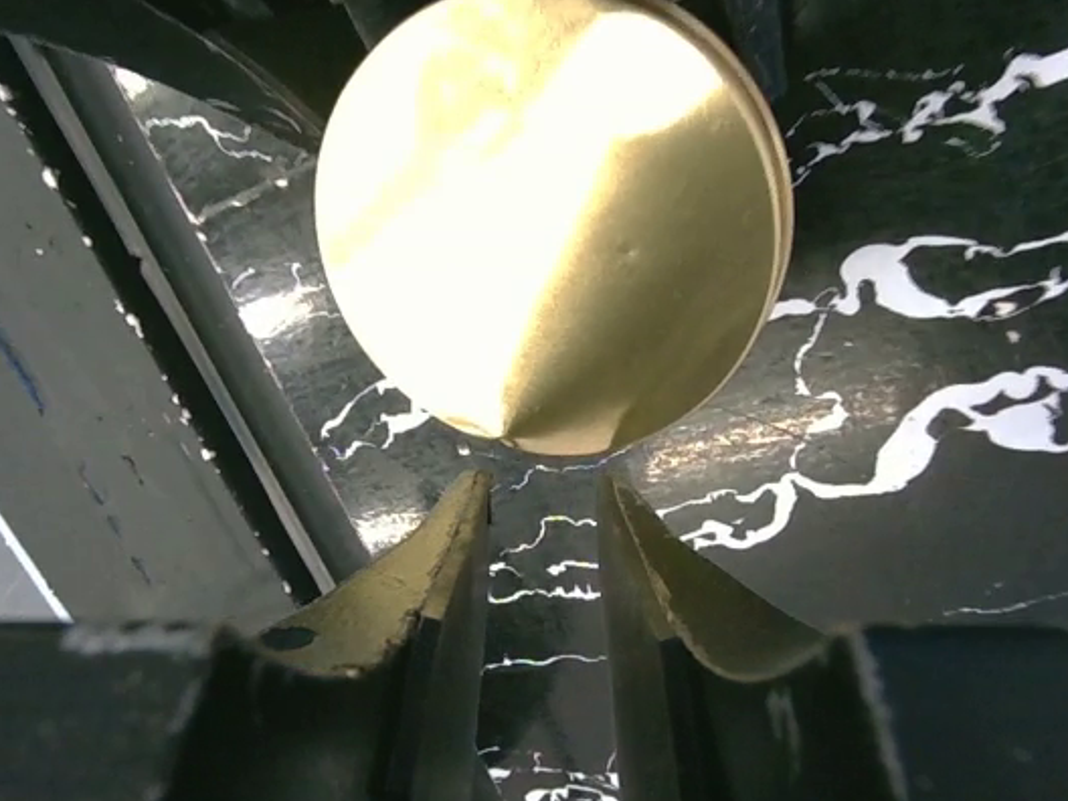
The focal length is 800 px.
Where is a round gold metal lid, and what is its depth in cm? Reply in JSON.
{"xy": [555, 189], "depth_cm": 12.6}
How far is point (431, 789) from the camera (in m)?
0.08
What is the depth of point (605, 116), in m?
0.12
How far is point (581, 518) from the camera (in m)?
0.24
